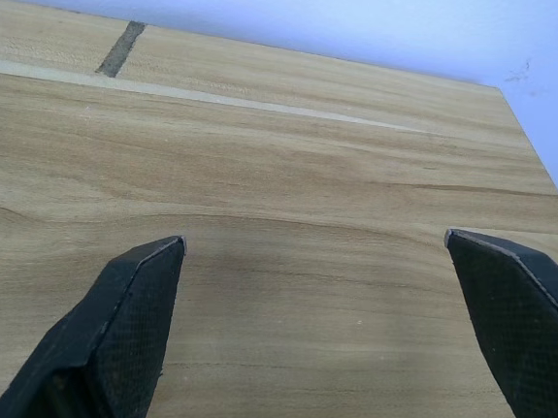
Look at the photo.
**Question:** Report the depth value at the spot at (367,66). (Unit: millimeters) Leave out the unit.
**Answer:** 215

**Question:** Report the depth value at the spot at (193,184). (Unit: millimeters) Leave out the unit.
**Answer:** 142

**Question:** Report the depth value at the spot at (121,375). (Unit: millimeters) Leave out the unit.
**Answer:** 65

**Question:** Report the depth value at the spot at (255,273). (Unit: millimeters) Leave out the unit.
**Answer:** 127

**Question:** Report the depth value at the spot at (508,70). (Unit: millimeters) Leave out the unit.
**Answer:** 227

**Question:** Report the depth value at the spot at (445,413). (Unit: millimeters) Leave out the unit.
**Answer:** 112

